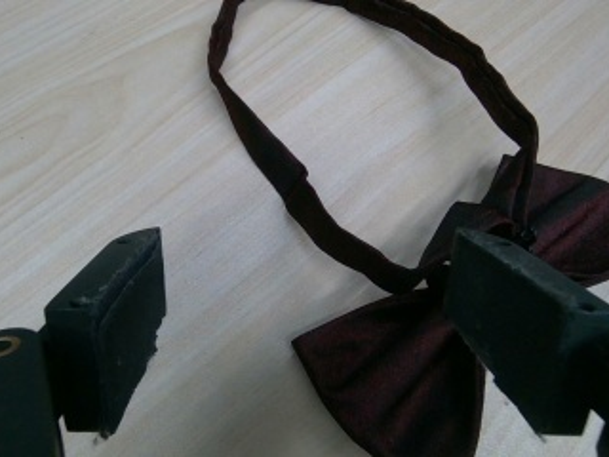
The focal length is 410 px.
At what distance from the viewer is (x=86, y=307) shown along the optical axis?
0.211 ft

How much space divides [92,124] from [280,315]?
113 mm

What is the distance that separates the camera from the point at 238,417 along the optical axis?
0.128 metres

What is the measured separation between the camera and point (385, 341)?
134mm

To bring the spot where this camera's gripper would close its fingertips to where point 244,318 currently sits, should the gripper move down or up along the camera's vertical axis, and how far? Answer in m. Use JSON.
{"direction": "down", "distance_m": 0.023}

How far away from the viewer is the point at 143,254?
8.5cm

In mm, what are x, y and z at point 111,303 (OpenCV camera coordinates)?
(-34, 13, 69)

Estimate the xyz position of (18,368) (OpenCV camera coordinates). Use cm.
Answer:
(-4.2, 2.1, 5.7)

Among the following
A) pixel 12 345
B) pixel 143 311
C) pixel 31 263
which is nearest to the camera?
pixel 12 345

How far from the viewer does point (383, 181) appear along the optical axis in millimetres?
165

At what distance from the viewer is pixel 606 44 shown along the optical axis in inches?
7.91

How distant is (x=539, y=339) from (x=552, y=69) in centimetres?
16.7

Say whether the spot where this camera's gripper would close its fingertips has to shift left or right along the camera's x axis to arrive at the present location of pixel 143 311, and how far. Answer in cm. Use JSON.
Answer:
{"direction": "left", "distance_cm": 3.4}

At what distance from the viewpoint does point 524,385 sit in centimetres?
7.6

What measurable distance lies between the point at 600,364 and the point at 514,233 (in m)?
0.042

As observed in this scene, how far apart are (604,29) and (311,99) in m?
0.145

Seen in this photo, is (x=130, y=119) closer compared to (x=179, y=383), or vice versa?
(x=179, y=383)

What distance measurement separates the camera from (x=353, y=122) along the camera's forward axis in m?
0.176

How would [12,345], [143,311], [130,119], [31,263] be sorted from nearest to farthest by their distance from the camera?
1. [12,345]
2. [143,311]
3. [31,263]
4. [130,119]

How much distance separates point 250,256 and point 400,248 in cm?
5.5

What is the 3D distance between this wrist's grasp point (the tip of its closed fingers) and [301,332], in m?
0.038

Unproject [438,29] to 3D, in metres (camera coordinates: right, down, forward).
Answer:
(0.056, -0.083, 0.177)

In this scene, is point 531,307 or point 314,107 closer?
point 531,307

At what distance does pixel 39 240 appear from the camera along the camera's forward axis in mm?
146

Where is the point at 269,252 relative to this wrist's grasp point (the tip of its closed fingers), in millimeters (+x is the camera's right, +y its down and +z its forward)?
(-13, 1, 36)

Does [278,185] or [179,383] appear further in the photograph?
[278,185]

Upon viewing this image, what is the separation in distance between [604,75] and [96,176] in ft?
0.732
